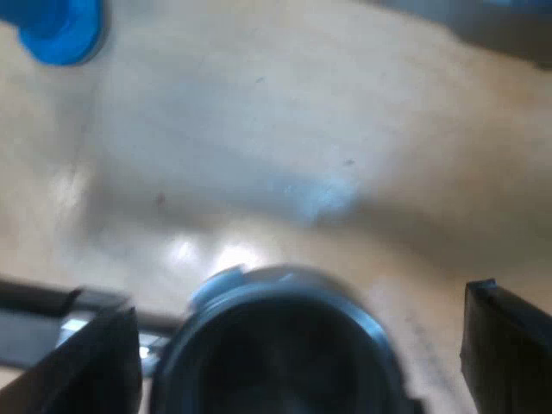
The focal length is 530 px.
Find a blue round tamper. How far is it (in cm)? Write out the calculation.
Location: (59, 29)
Endpoints: (18, 32), (102, 32)
Span in pixels = 102 − 18 = 84 px
True span ≈ 4.3 cm
Distance = focal length × true span ÷ span in pixels = 530 × 4.3 ÷ 84 = 27.1 cm
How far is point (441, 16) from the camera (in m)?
0.240
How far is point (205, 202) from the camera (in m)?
0.276
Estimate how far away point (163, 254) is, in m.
0.284
